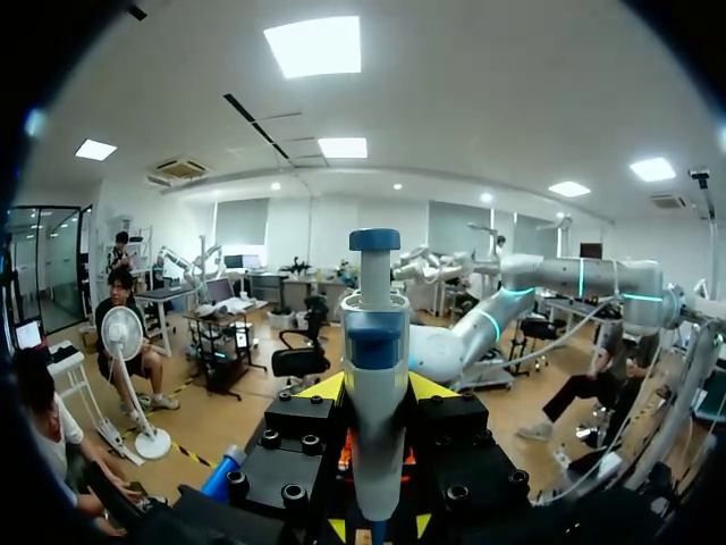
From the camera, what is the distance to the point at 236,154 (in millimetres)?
2606

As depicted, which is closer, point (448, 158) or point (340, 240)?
point (448, 158)

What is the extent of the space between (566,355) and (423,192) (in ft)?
12.856

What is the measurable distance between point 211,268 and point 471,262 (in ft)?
14.907

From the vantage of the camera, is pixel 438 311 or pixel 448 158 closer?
pixel 448 158

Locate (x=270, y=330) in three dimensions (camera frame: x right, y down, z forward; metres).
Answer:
(-1.617, 0.731, 3.470)

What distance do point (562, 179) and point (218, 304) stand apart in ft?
15.316

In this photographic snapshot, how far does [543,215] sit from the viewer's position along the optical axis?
186.15 inches

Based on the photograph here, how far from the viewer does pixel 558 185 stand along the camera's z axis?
9.328 feet

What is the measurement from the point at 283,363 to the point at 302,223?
401.2cm

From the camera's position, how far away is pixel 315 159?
3148 mm

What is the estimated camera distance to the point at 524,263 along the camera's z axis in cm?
54.2

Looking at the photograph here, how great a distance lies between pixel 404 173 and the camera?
3463 mm

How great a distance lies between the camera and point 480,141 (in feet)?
7.275

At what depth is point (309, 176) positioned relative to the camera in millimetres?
3661

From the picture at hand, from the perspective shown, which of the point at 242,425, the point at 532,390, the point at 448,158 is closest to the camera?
the point at 242,425

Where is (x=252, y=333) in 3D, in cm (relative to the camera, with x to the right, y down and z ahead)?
(-156.8, 63.2, 277.8)

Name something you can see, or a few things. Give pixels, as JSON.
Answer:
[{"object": "pipette", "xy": [374, 341]}]
